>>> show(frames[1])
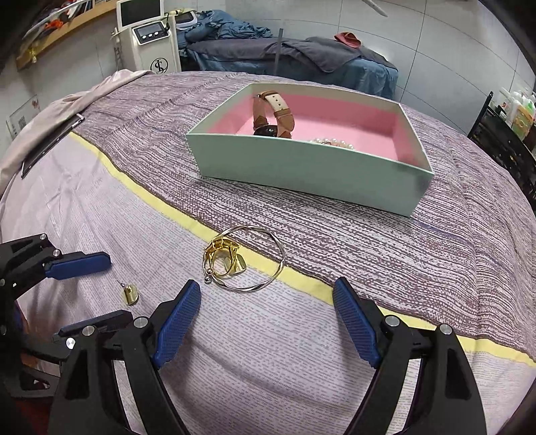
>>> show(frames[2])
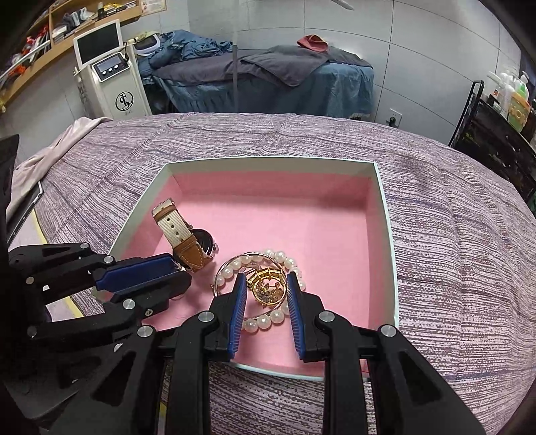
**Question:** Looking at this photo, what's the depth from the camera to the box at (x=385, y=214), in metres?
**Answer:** The camera is separated from the box at (x=385, y=214) by 0.110 metres.

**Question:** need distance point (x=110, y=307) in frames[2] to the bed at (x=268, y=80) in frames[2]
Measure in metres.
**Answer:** The real-world distance between point (x=110, y=307) in frames[2] and the bed at (x=268, y=80) in frames[2] is approximately 0.759 metres.

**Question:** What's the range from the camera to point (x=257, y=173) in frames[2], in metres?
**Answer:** The camera's distance to point (x=257, y=173) in frames[2] comes out to 0.176 metres.

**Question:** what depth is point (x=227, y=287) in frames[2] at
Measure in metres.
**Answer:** The estimated depth of point (x=227, y=287) in frames[2] from the camera is 0.148 metres.

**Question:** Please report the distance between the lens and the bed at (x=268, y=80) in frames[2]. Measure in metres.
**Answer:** The range from the camera to the bed at (x=268, y=80) in frames[2] is 0.592 metres.

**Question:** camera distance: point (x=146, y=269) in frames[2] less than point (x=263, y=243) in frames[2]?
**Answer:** yes

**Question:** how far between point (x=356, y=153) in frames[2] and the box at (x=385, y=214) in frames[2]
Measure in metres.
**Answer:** The 3D distance between point (x=356, y=153) in frames[2] and the box at (x=385, y=214) in frames[2] comes to 0.147 metres.

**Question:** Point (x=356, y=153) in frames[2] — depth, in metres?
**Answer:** In camera coordinates, point (x=356, y=153) in frames[2] has a depth of 0.225 metres.

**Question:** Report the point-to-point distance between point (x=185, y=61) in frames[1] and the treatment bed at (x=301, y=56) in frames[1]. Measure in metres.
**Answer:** Straight-line distance, point (x=185, y=61) in frames[1] to the treatment bed at (x=301, y=56) in frames[1]: 1.283 metres.

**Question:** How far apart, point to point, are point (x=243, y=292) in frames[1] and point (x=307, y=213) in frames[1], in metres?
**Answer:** Measured point to point, point (x=243, y=292) in frames[1] and point (x=307, y=213) in frames[1] are 0.075 metres apart.

